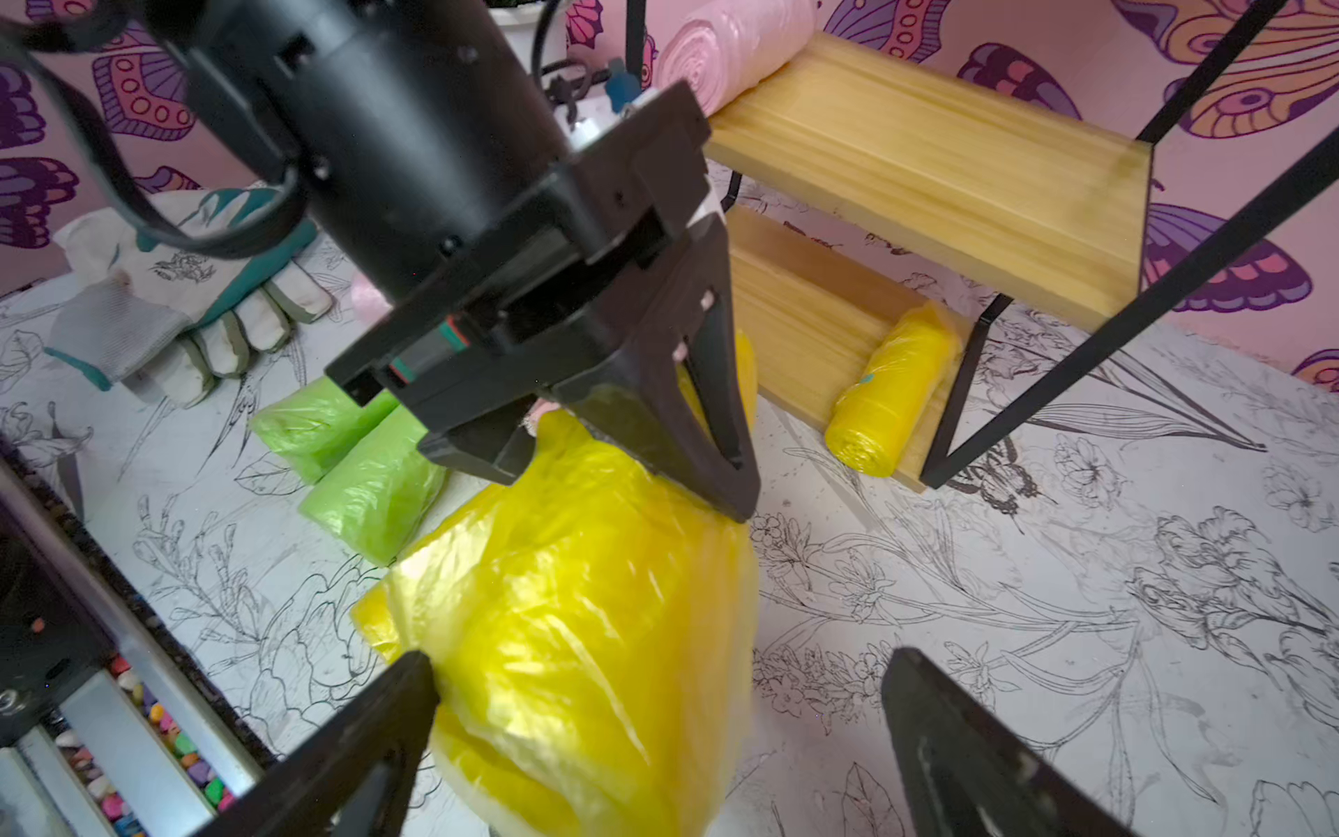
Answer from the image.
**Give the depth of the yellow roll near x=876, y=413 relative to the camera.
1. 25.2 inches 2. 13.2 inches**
2

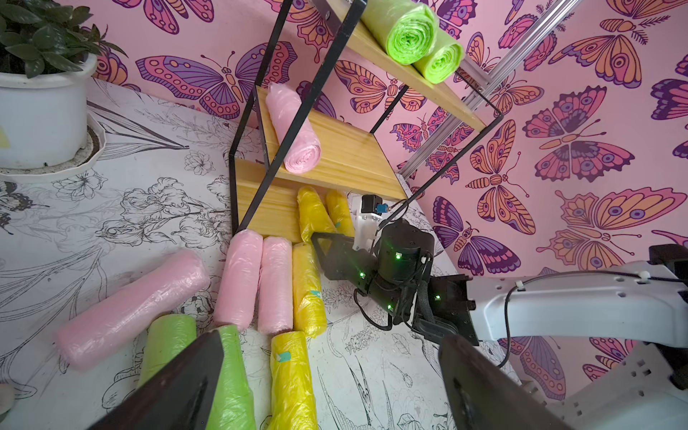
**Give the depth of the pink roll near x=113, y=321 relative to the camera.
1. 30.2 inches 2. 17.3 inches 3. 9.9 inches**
3

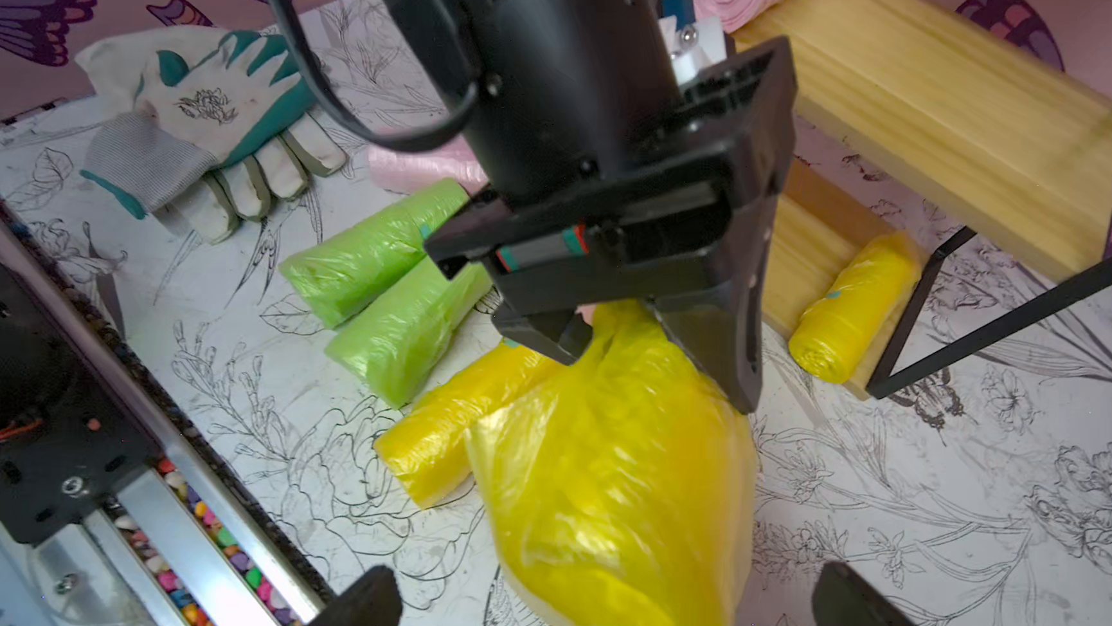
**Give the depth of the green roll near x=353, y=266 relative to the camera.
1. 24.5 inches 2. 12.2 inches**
2

